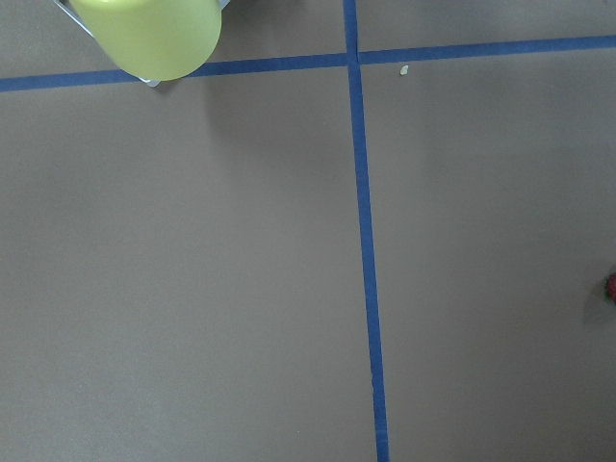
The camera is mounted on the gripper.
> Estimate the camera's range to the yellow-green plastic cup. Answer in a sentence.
Along the camera's viewing axis, the yellow-green plastic cup is 22.3 cm out.
